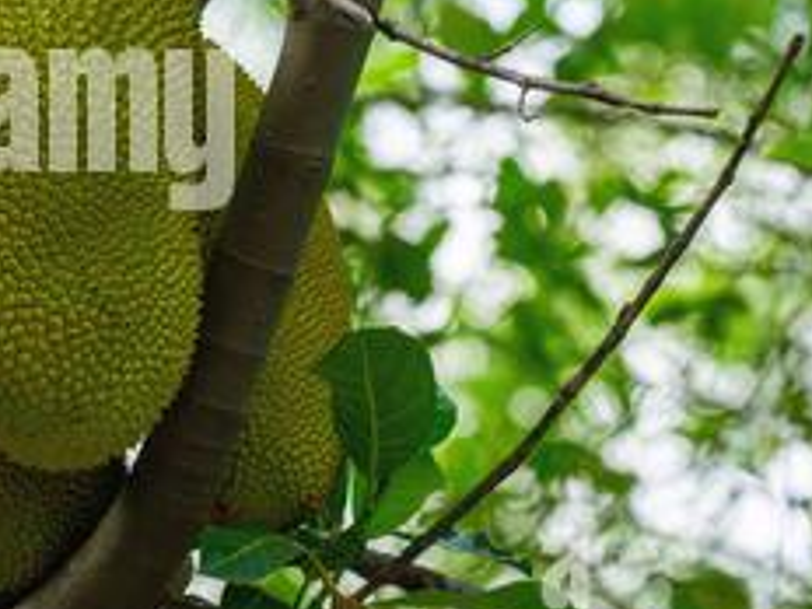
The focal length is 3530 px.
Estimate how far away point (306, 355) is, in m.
2.409
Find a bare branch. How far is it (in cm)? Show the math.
Position in the image: (610, 337)
Edges: (358, 596), (799, 36)
Size in the image = √((799 − 358)² + (596 − 36)²) = 713 px
Actual size ≈ 45.6 cm
Depth = focal length × actual size ÷ size in the image = 3530 × 45.6 ÷ 713 = 225.8 cm
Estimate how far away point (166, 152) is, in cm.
228.5
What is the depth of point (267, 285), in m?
2.218
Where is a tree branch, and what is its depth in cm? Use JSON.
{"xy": [439, 50], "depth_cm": 204.4}
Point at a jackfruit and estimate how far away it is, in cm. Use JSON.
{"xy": [40, 239], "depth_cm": 222.8}
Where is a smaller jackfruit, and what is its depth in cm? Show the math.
Position in the image: (288, 376)
Edges: (257, 85), (288, 523)
Size in the image = √((288 − 257)² + (523 − 85)²) = 439 px
Actual size ≈ 29.7 cm
Depth = focal length × actual size ÷ size in the image = 3530 × 29.7 ÷ 439 = 238.8 cm
